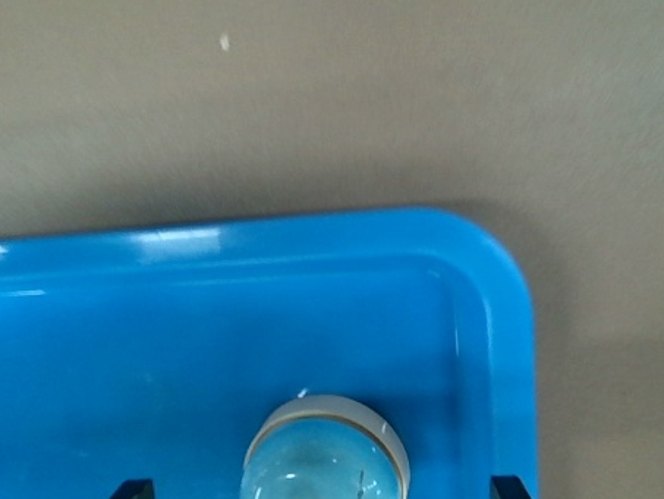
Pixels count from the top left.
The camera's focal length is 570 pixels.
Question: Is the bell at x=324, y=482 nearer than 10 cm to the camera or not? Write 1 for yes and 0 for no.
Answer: 0

